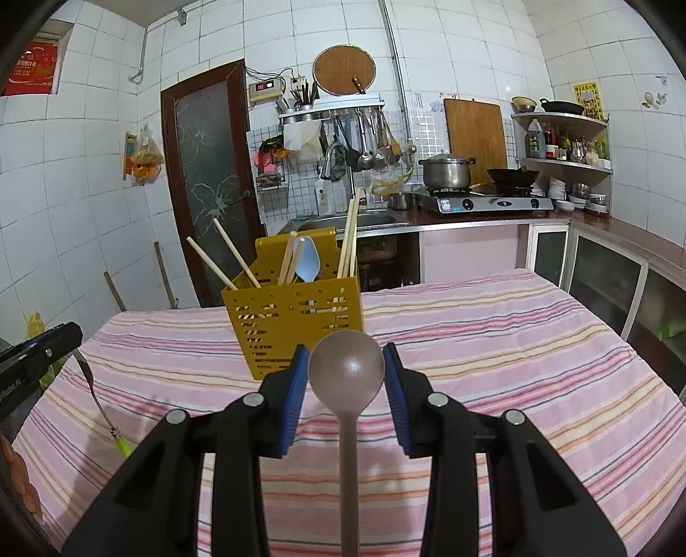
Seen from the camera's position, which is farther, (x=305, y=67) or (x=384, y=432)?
(x=305, y=67)

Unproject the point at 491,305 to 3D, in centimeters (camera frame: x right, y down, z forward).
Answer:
(24.2, 3.9, 38.7)

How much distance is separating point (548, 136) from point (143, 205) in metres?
2.836

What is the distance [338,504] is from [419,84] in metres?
1.829

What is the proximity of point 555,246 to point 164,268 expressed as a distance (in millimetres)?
2544

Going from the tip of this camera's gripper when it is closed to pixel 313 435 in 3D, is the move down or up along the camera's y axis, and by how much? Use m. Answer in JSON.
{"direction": "down", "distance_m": 0.115}

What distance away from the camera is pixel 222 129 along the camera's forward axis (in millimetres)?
1341

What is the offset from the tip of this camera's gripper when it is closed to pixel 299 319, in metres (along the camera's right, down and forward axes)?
(-0.049, 0.004, 0.148)

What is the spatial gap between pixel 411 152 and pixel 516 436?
1570 millimetres

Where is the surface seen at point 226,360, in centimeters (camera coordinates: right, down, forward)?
(-17.4, 11.8, 35.2)

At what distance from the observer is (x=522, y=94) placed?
3.960 ft

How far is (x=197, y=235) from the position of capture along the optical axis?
1618 mm

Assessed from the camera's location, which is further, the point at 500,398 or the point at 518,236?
the point at 518,236

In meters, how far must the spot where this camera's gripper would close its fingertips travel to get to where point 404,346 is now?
0.229

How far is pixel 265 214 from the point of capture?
155.1 cm

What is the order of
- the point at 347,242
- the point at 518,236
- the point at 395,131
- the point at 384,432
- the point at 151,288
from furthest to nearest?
the point at 151,288 > the point at 395,131 > the point at 518,236 > the point at 347,242 > the point at 384,432

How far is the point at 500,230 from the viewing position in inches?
42.40

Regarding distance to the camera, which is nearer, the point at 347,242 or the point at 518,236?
the point at 347,242

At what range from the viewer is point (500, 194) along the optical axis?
1.131 meters

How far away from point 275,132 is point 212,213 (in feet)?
2.185

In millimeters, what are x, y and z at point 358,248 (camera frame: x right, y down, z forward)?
(62, -141, 1116)

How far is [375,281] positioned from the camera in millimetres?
1444

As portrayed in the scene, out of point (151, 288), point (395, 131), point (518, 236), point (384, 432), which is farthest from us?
point (151, 288)

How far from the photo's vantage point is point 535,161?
1250 mm

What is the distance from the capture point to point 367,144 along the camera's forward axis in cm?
133.1

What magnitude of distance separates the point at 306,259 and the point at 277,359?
12.8 centimetres

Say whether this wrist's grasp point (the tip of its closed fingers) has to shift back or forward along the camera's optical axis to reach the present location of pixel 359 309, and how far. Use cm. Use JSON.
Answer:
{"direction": "forward", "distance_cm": 14.2}
